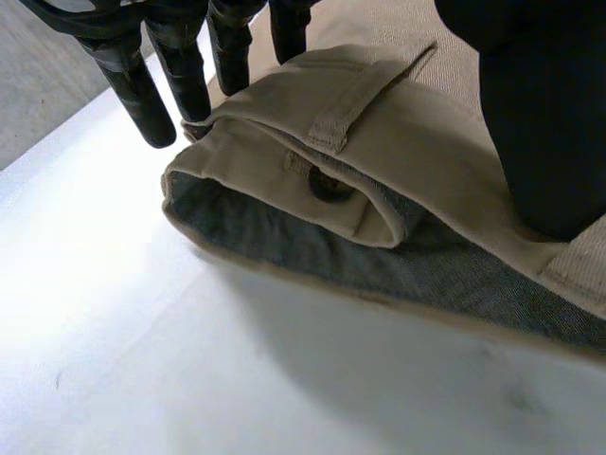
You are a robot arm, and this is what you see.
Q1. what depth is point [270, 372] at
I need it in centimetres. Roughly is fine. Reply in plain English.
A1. The estimated depth of point [270, 372] from the camera is 15 centimetres.

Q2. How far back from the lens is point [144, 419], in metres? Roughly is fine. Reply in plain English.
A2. Point [144, 419] lies at roughly 0.15 metres from the camera.

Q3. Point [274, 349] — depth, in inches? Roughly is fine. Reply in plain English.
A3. Along the camera's viewing axis, point [274, 349] is 6 inches out.

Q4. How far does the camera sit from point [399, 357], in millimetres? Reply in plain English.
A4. The z-distance from the camera to point [399, 357] is 135 millimetres.

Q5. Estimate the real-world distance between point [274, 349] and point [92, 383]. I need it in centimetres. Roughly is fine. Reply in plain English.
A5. Point [274, 349] and point [92, 383] sit about 9 centimetres from each other.

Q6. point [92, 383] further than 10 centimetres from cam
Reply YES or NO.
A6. YES.

